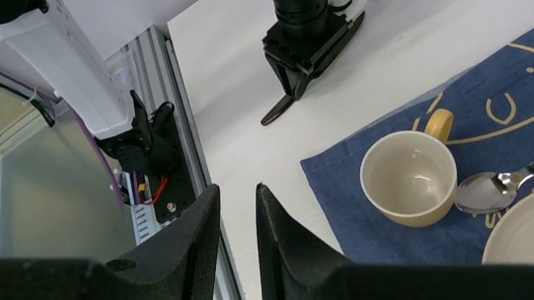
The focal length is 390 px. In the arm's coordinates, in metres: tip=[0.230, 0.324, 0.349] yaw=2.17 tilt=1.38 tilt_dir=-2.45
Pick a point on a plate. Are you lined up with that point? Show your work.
Plate: at (521, 239)
Spot straight below the gripper: (383, 282)
Error right in the picture ≈ 0.132 m
Error up in the picture ≈ 0.028 m
Picture right, in the arm's axes = (cos(yaw), sin(yaw)) = (cos(2.17), sin(2.17)) = (-0.564, 0.826)
Picture up, in the arm's axes = (-sin(yaw), cos(yaw)) = (-0.826, -0.564)
Move = error right × picture right + error up × picture up = 0.132 × (-0.564, 0.826) + 0.028 × (-0.826, -0.564) = (-0.098, 0.093) m
New position = tip + move = (0.230, 0.324) + (-0.098, 0.093) = (0.132, 0.417) m
Distance to move = √((-0.098)² + 0.093²) = 0.135 m
Lined up (within 0.02 m)? 0.135 ≥ 0.02, so no
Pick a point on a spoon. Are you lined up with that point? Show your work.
Spoon: at (487, 192)
Spot straight below the gripper: (383, 282)
Error right in the picture ≈ 0.115 m
Error up in the picture ≈ 0.074 m
Picture right, in the arm's axes = (cos(yaw), sin(yaw)) = (cos(2.17), sin(2.17)) = (-0.564, 0.826)
Picture up, in the arm's axes = (-sin(yaw), cos(yaw)) = (-0.826, -0.564)
Move = error right × picture right + error up × picture up = 0.115 × (-0.564, 0.826) + 0.074 × (-0.826, -0.564) = (-0.126, 0.053) m
New position = tip + move = (0.230, 0.324) + (-0.126, 0.053) = (0.104, 0.377) m
Distance to move = √((-0.126)² + 0.053²) = 0.137 m
Lined up (within 0.02 m)? 0.137 ≥ 0.02, so no
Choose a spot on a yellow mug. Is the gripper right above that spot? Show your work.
Yellow mug: at (408, 168)
Spot straight below the gripper: (383, 282)
Error right in the picture ≈ 0.049 m
Error up in the picture ≈ 0.105 m
Picture right, in the arm's axes = (cos(yaw), sin(yaw)) = (cos(2.17), sin(2.17)) = (-0.564, 0.826)
Picture up, in the arm's axes = (-sin(yaw), cos(yaw)) = (-0.826, -0.564)
Move = error right × picture right + error up × picture up = 0.049 × (-0.564, 0.826) + 0.105 × (-0.826, -0.564) = (-0.114, -0.019) m
New position = tip + move = (0.230, 0.324) + (-0.114, -0.019) = (0.116, 0.305) m
Distance to move = √((-0.114)² + (-0.019)²) = 0.116 m
Lined up (within 0.02 m)? 0.116 ≥ 0.02, so no
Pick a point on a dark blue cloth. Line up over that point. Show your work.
Dark blue cloth: at (517, 72)
Spot straight below the gripper: (383, 282)
Error right in the picture ≈ 0.178 m
Error up in the picture ≈ 0.206 m
Picture right, in the arm's axes = (cos(yaw), sin(yaw)) = (cos(2.17), sin(2.17)) = (-0.564, 0.826)
Picture up, in the arm's axes = (-sin(yaw), cos(yaw)) = (-0.826, -0.564)
Move = error right × picture right + error up × picture up = 0.178 × (-0.564, 0.826) + 0.206 × (-0.826, -0.564) = (-0.271, 0.031) m
New position = tip + move = (0.230, 0.324) + (-0.271, 0.031) = (-0.041, 0.355) m
Distance to move = √((-0.271)² + 0.031²) = 0.273 m
Lined up before the move (within 0.02 m)? 0.273 ≥ 0.02, so no
